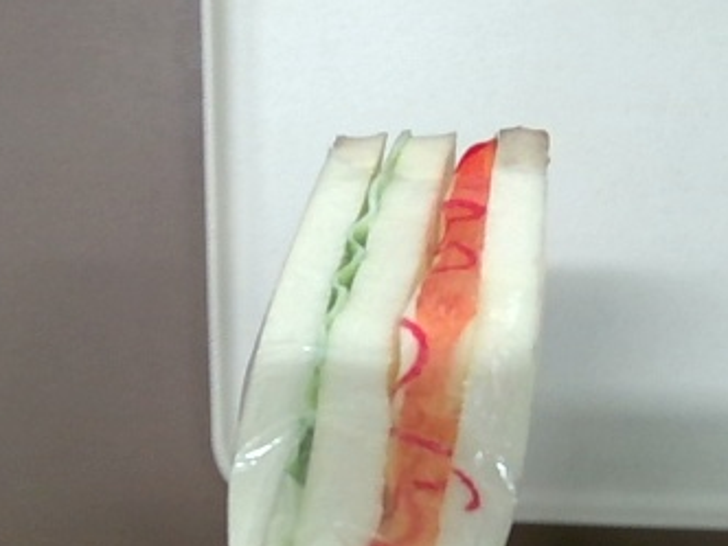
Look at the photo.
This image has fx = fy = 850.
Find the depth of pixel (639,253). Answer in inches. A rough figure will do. 14 in.
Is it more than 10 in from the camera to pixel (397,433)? No.
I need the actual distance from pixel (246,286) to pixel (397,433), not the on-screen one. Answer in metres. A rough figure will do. 0.23 m.
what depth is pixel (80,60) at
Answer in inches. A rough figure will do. 15 in.
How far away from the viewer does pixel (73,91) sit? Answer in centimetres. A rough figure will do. 38 cm.
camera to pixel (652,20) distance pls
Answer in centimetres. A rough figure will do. 34 cm.
